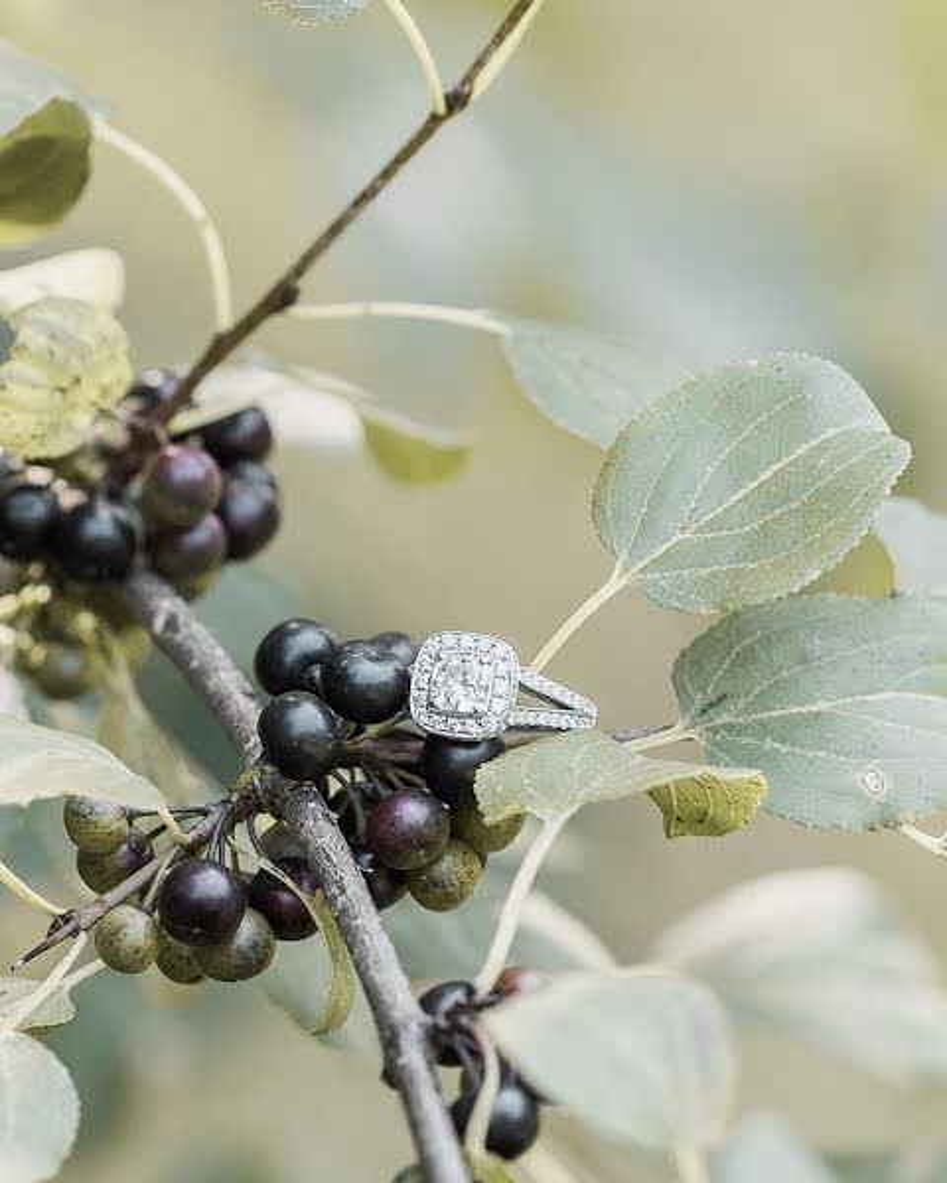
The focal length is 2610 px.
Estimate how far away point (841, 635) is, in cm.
25.5
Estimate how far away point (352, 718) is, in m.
0.241
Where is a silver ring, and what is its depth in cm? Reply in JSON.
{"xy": [486, 691], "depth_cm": 24.3}
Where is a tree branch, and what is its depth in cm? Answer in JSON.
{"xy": [328, 868], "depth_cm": 22.4}
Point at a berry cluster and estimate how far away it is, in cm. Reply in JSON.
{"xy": [371, 765], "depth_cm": 24.3}
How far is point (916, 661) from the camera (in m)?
0.252
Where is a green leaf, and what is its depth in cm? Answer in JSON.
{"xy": [746, 484], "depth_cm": 25.0}
